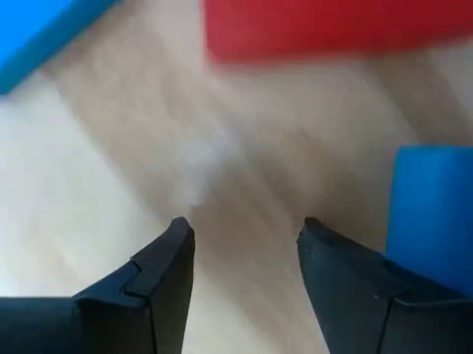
(1) Splitting the picture with one vertical line so the red block near (341, 25) and the blue block near (454, 216) land on different sides, which side gets the blue block near (454, 216): left or right?
Solution: right
(2) If an object sitting exactly at the photo's centre swapped places with the red block near (341, 25), which way would the red block near (341, 25) move, right or left?
Solution: left
(3) Where should a robot be, left or right of the blue block near (454, 216), to pull it away from the side edge of the picture it's nearest?
Solution: left
